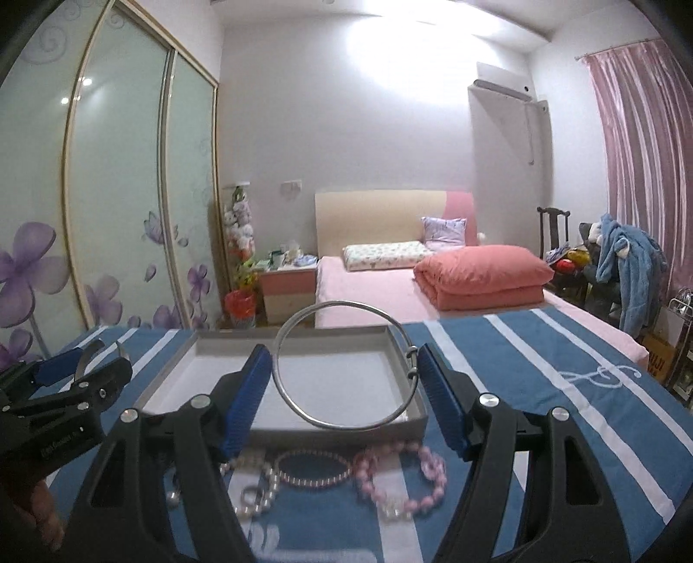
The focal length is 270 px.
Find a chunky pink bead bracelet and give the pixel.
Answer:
(403, 481)

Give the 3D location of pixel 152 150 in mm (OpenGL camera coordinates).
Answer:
(-1170, 797, -1146)

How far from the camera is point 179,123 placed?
1358mm

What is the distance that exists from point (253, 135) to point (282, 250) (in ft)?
3.668

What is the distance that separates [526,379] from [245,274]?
2170 mm

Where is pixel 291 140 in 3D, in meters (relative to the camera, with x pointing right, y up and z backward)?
(-0.478, 1.262, -2.096)

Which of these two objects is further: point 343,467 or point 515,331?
point 515,331

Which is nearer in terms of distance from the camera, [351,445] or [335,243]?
[351,445]

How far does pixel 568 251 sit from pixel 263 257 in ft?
9.085

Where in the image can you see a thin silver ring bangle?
(347, 425)

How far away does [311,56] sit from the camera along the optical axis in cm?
184.3

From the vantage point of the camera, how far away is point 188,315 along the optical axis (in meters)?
1.579

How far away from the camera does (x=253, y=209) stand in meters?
2.239

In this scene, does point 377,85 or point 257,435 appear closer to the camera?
point 257,435

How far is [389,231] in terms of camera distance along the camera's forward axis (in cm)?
229.2

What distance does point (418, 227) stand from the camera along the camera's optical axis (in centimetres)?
229.2

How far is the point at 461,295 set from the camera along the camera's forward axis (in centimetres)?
119.6

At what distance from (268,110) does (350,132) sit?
0.790 metres

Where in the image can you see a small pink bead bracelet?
[314,470]

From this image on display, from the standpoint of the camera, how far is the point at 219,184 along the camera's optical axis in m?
2.143
